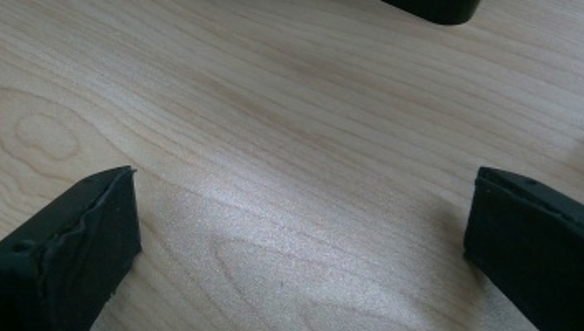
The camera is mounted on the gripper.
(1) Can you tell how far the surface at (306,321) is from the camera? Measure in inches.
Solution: 4
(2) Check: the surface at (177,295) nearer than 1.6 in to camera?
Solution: no
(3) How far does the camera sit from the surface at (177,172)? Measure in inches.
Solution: 4
